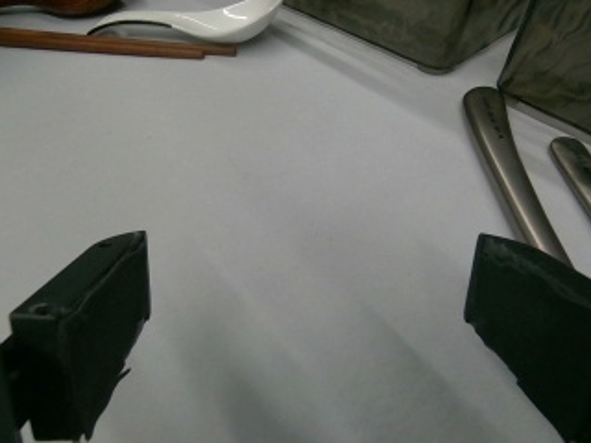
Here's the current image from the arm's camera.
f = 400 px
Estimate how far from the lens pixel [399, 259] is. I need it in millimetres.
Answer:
138 millimetres
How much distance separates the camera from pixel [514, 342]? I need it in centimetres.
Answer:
8.1 centimetres
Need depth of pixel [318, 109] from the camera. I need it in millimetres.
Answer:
192 millimetres
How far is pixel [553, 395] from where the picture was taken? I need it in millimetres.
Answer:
72 millimetres
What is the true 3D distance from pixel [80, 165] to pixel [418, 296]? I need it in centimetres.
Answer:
15.2 centimetres
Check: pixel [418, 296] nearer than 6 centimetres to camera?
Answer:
no
